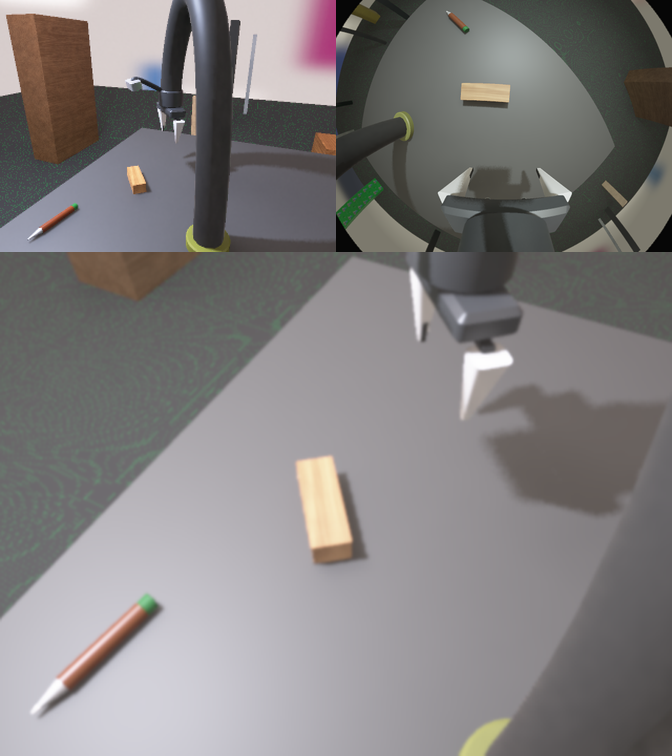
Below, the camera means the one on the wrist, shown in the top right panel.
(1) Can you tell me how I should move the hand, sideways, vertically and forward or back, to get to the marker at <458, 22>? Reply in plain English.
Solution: 117 millimetres to the left, 318 millimetres up and 104 millimetres forward in the gripper frame.
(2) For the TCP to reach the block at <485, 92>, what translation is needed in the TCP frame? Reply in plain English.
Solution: 40 millimetres to the left, 122 millimetres up and 88 millimetres forward, gripper frame.
